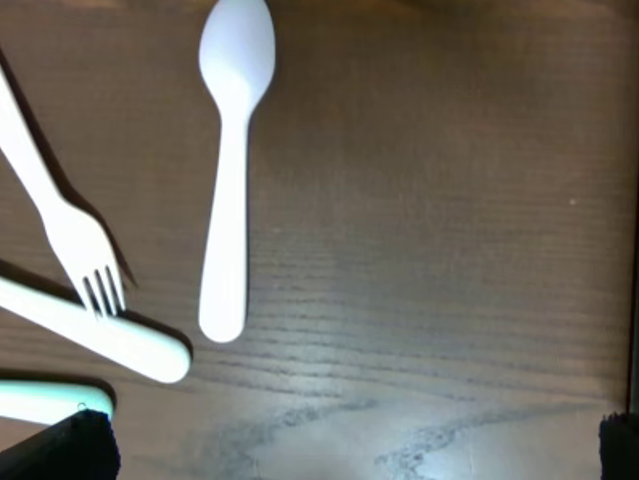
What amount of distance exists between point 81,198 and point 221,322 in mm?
88

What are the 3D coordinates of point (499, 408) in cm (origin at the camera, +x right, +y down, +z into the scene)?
(8.9, 8.3, 25.0)

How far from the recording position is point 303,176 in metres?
0.245

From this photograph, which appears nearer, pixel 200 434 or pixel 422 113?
pixel 422 113

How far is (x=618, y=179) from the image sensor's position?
0.770 feet

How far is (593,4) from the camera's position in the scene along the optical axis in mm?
227

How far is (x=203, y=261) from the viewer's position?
252 millimetres

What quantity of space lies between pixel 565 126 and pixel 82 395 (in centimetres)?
26.3

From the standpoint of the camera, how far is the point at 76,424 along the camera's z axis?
0.291 feet

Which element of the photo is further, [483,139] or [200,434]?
[200,434]

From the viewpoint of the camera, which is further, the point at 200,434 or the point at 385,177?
the point at 200,434

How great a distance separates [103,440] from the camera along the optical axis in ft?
0.320

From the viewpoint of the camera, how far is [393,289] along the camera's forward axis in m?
0.248

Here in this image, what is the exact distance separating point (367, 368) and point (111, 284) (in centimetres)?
12.9

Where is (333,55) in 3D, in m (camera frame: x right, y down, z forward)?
(0.007, -0.083, 0.238)

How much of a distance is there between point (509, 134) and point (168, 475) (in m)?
0.237

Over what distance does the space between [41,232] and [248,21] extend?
0.139 m

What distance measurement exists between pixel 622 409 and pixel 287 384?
0.166 m

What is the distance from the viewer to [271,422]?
25.9cm

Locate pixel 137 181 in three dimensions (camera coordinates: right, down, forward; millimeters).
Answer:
(-85, -27, 251)

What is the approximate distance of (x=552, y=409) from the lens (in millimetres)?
248
